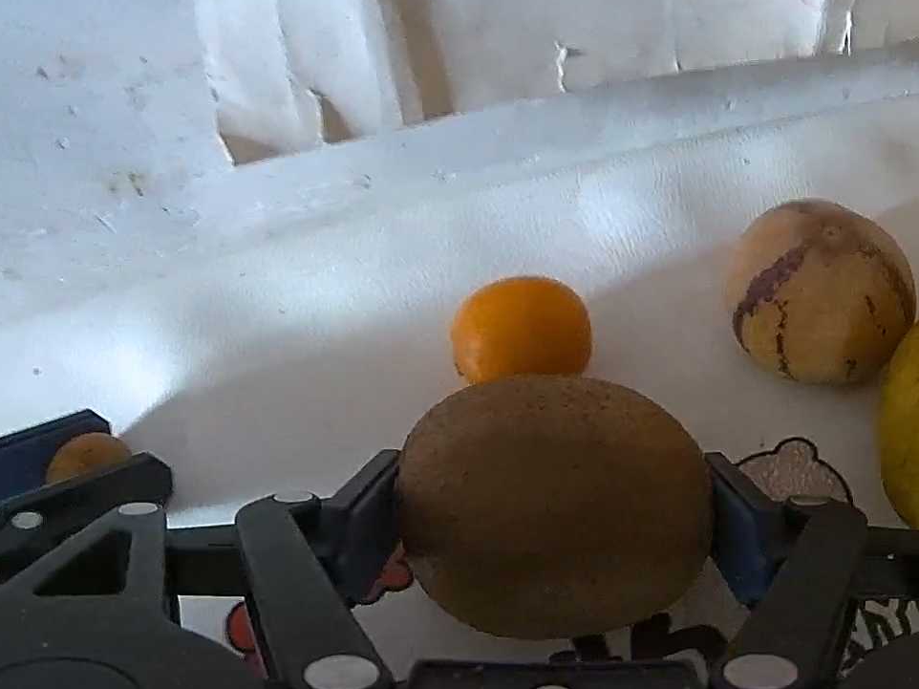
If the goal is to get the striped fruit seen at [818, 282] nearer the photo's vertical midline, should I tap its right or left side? right
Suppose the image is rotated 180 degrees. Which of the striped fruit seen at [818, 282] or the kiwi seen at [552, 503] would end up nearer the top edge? the kiwi
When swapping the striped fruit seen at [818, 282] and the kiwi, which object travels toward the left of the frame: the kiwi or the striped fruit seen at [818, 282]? the striped fruit
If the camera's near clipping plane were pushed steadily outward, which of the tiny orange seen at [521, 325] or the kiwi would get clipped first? the kiwi
